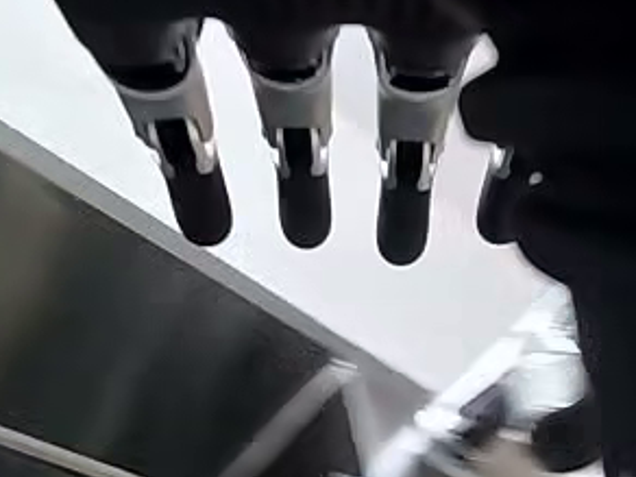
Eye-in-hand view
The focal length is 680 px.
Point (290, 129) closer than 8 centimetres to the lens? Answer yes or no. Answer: no
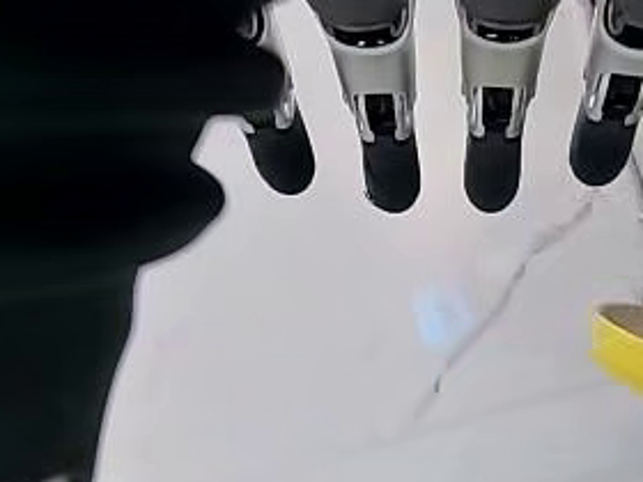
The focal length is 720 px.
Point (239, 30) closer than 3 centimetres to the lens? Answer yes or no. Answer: no
